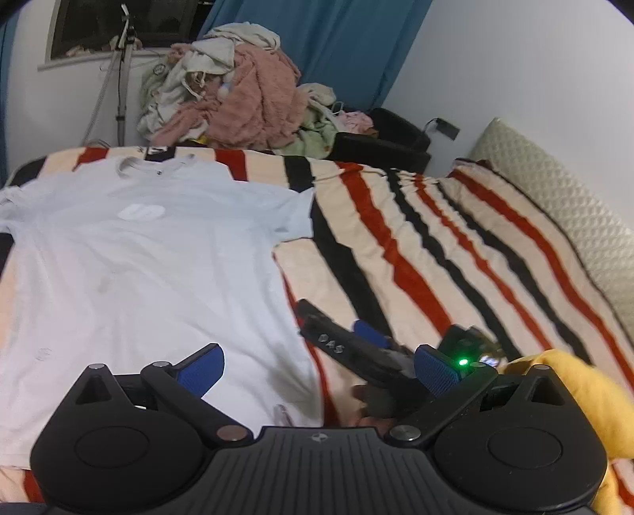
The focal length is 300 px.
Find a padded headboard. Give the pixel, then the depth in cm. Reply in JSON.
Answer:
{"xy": [555, 206], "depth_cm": 100.6}

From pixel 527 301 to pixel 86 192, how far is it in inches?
51.63

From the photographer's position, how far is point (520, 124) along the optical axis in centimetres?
113.9

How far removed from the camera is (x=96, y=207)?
1.533 ft

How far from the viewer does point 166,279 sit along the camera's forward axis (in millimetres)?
426

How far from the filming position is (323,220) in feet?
2.423

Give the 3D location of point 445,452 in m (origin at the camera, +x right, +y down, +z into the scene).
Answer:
(0.027, 0.039, 0.051)

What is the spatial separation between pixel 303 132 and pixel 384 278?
1.088 m

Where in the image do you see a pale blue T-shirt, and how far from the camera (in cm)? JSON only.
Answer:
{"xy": [150, 269], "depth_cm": 42.7}

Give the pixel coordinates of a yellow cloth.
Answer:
(599, 404)

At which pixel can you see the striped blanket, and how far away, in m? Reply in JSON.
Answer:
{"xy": [436, 246], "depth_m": 0.856}

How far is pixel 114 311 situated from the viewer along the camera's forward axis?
0.352 m

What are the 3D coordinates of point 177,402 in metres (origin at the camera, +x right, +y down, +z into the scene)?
(-0.040, 0.036, 0.070)

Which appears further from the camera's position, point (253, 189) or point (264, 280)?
point (253, 189)

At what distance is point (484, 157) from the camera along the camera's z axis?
1284mm

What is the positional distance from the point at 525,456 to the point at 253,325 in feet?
1.388

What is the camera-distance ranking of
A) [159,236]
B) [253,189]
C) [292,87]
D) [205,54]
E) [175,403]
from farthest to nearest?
1. [292,87]
2. [205,54]
3. [253,189]
4. [159,236]
5. [175,403]

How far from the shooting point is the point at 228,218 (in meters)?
0.583

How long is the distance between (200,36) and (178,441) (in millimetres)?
1829

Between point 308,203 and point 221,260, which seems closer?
point 221,260

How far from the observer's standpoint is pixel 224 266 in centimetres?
49.4
